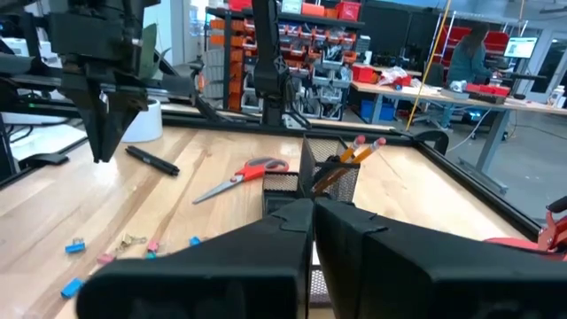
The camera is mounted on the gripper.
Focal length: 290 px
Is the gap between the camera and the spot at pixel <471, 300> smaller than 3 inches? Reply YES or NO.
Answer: YES
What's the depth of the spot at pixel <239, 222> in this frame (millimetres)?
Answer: about 364 millimetres
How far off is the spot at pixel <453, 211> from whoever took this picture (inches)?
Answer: about 17.7 inches
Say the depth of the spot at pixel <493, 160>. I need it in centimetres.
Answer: about 303.4 centimetres
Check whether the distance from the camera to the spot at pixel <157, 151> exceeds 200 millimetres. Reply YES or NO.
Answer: YES
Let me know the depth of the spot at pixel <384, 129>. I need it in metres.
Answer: about 0.773 metres
